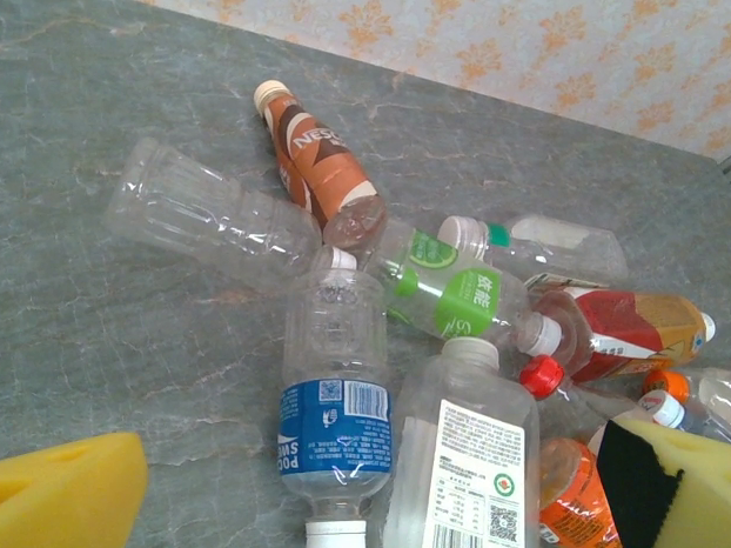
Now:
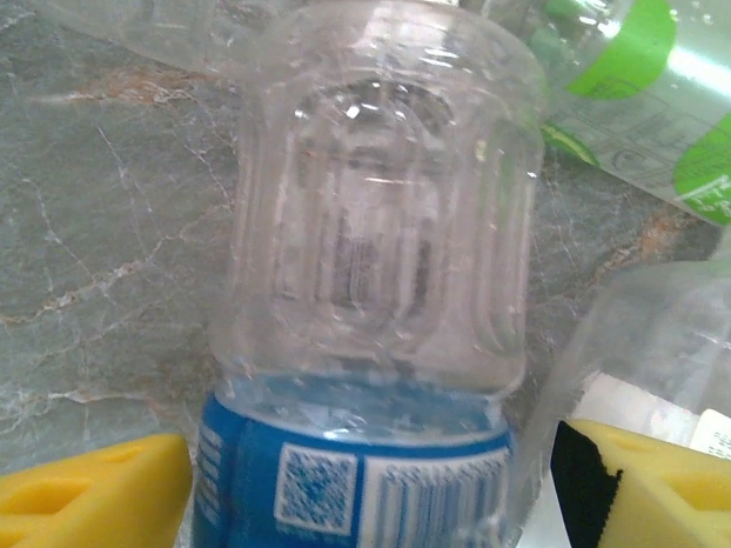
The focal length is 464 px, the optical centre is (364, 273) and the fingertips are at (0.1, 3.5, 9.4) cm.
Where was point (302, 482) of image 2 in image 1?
[326, 388]
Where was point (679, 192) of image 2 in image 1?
[440, 332]
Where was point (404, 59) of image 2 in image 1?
[341, 285]
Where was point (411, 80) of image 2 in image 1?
[343, 287]
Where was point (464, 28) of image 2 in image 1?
[358, 275]
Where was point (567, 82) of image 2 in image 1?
[392, 291]
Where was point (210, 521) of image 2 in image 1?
[295, 416]
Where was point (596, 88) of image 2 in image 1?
[401, 293]
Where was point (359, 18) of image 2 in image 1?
[326, 273]
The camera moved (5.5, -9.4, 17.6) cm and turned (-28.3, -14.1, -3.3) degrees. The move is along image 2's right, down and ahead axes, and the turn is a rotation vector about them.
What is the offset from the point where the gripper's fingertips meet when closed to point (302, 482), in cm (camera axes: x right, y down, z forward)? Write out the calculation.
Match in image 1: (326, 388)
Lens distortion: small
Corrected for the turn = (326, 388) rotated by (28.3, 14.1, 3.3) degrees = (444, 154)
Parallax in y = 154 − 482 = -328 px
Pixels from centre = 154 − 273 = -119 px
Depth = (focal length × move down − pixels from centre × move ahead) / parallax = (464 × (-9.4) − (-119) × 17.6) / (-328) = (-4361.6 − (-2094.4)) / (-328) = -2267.2 / (-328) = 6.9 cm
Right of the camera = (x − centre x) × depth / focal length = (302 − 364) × 6.9 / 464 = -0.9 cm
Down from the camera = (y − centre y) × depth / focal length = (482 − 273) × 6.9 / 464 = 3.1 cm
From the fingertips = (right, down, depth) − fingertips = (-0.9, 3.1, 6.9) − (0.1, 3.5, 9.4) = (-1.0, -0.4, -2.5) cm
If I closed now, would that point be between the fingertips? maybe
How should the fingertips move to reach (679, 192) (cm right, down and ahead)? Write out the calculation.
Match in image 1: (440, 332)
Lens distortion: small
Corrected for the turn = (440, 332) rotated by (28.3, 14.1, 3.3) degrees = (579, 97)
Parallax in x = 579 − 679 = -100 px
Pixels from centre = 579 − 364 = 215 px
Depth = (focal length × move right − pixels from centre × move ahead) / parallax = (464 × 5.5 − 215 × 17.6) / (-100) = (2552 − 3784) / (-100) = -1232 / (-100) = 12.3 cm
Right of the camera ≈ 8.5 cm
Down from the camera ≈ -2.2 cm
From the fingertips = (right, down, depth) − fingertips = (8.5, -2.2, 12.3) − (0.1, 3.5, 9.4) = (8.4, -5.7, 2.9) cm
If I closed now, would that point be between the fingertips? no
